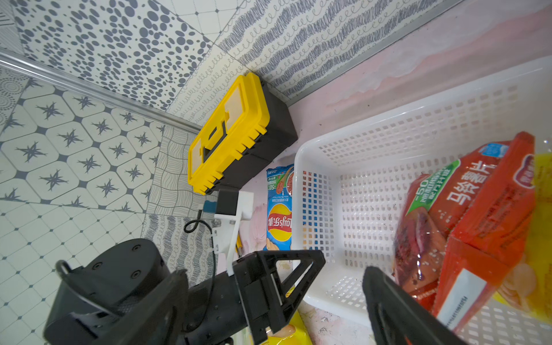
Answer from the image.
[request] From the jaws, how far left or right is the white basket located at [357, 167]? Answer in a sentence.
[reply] Measured left/right from the fingertips, the white basket sits 17.2 cm to the right.
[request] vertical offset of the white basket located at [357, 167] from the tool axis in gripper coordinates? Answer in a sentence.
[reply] The up/down move of the end effector in its own frame that lines it up with the white basket located at [357, 167] is 8.9 cm down.
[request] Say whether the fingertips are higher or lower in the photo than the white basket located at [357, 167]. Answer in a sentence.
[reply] In the photo, the fingertips appear lower than the white basket located at [357, 167].
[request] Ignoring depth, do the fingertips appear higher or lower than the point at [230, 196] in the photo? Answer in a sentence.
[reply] The fingertips are lower in the photo.
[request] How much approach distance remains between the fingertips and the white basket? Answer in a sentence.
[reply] Counting only the direction the gripper points, the white basket is ahead of the jaw tips by 30.0 cm.
